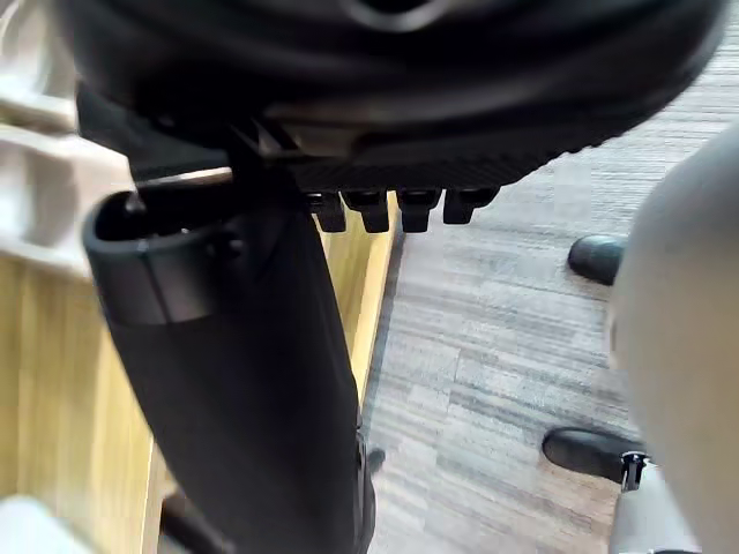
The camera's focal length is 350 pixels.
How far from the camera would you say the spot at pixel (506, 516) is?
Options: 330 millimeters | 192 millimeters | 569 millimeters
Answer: 569 millimeters
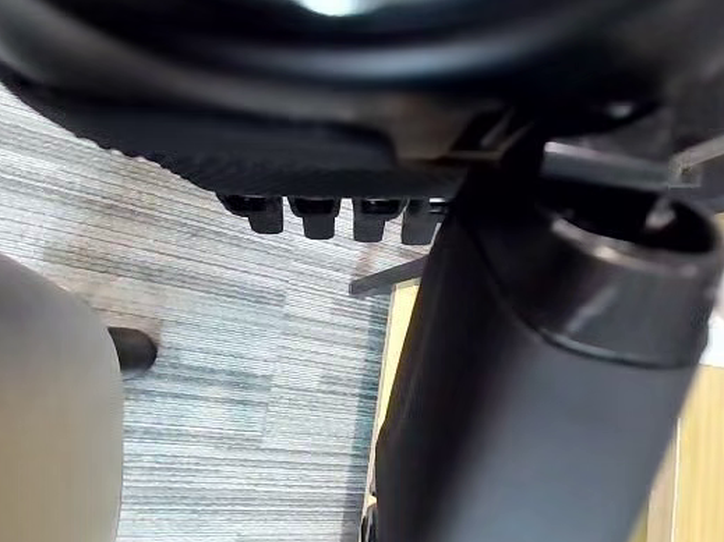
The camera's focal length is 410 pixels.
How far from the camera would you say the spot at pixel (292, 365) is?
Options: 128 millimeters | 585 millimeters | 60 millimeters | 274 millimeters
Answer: 585 millimeters
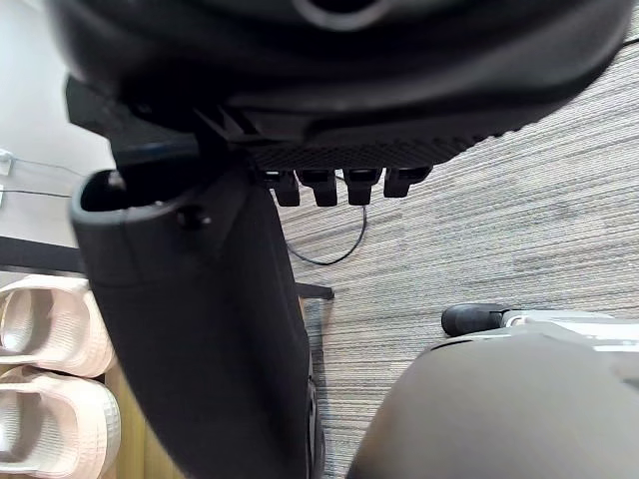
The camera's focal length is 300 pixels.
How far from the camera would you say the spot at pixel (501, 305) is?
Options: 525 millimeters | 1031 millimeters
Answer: 525 millimeters
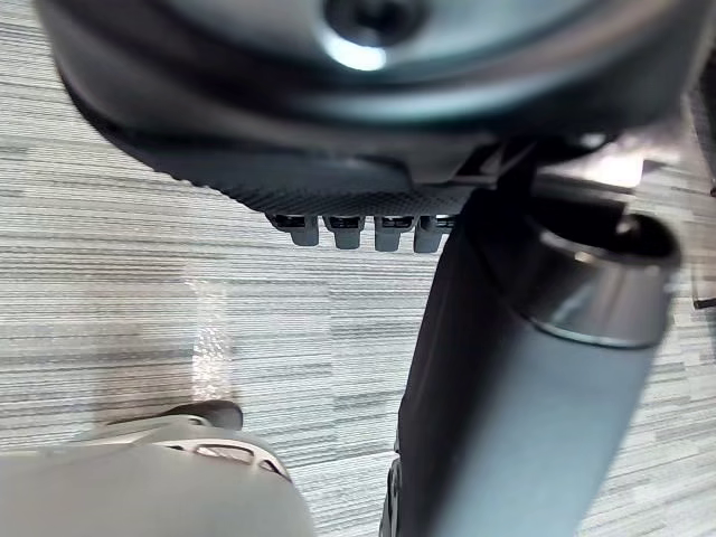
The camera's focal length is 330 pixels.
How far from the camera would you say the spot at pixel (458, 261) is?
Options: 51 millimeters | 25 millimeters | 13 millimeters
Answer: 51 millimeters
